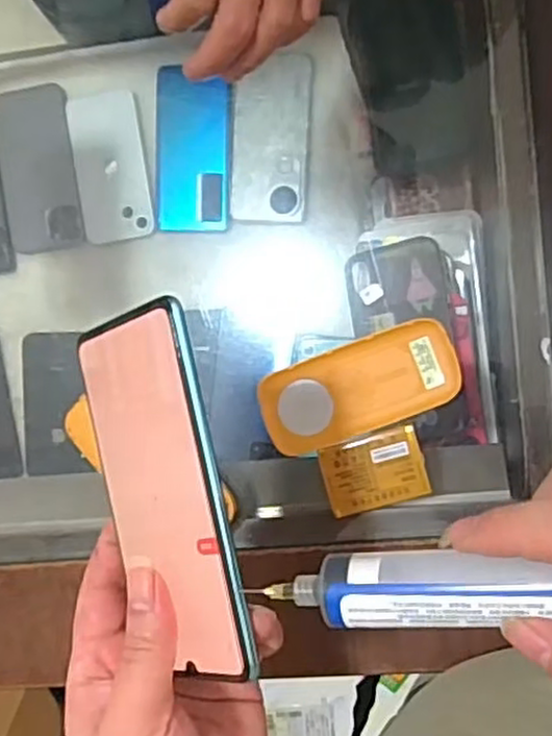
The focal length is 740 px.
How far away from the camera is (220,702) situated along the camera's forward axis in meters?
0.316

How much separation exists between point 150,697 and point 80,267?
1.848 ft

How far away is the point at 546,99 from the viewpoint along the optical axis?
42.7 centimetres

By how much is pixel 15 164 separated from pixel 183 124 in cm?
17.6

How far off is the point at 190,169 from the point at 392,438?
0.415m

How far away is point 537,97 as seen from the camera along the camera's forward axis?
42.9 centimetres

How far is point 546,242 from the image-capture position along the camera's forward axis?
0.424 m

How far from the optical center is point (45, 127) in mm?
772

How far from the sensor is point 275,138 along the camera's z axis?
2.381 ft

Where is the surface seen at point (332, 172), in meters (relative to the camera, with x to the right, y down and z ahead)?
(0.056, -0.183, 0.714)

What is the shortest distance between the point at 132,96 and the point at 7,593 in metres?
0.490

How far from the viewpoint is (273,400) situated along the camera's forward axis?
0.447 meters

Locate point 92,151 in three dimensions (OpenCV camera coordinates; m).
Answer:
(-0.177, -0.209, 0.762)

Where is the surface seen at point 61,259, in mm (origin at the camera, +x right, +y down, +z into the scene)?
(-212, -107, 775)

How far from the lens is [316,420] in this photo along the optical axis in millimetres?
441

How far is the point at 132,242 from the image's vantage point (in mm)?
760
